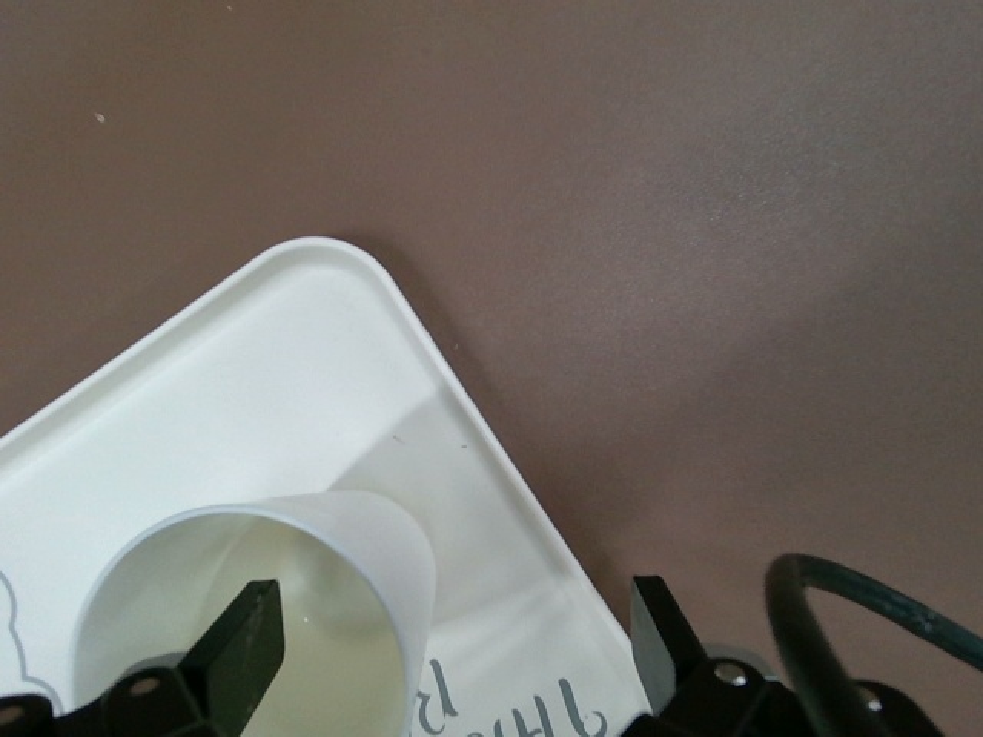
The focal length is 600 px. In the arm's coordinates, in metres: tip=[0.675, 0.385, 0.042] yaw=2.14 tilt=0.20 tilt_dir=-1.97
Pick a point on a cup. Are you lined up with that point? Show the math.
Cup: pixel (361, 538)
Going straight down, the gripper lands at: (476, 550)
Gap right in the image ≈ -0.025 m
Gap up in the image ≈ 0.015 m
Image right, in the arm's axes = (cos(yaw), sin(yaw)) = (cos(2.14), sin(2.14)) = (-0.539, 0.842)
Image up, in the arm's axes = (-sin(yaw), cos(yaw)) = (-0.842, -0.539)
Move = gap right × image right + gap up × image up = -0.025 × (-0.539, 0.842) + 0.015 × (-0.842, -0.539) = (0.001, -0.029) m
New position = tip + move = (0.675, 0.385) + (0.001, -0.029) = (0.676, 0.356) m
Distance to move = √(0.001² + (-0.029)²) = 0.029 m
Lined up (within 0.02 m)? 0.029 ≥ 0.02, so no
